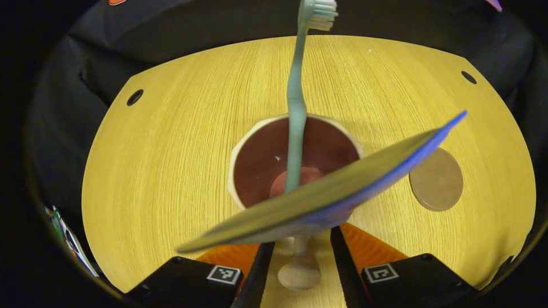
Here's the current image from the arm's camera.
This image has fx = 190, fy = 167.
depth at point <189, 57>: 34.4 cm.
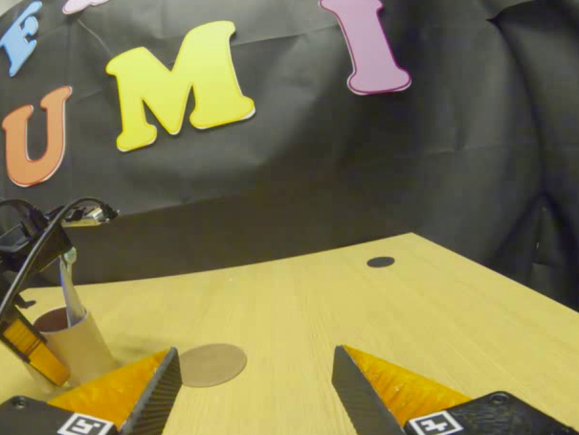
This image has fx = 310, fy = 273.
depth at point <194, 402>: 24.5 cm.
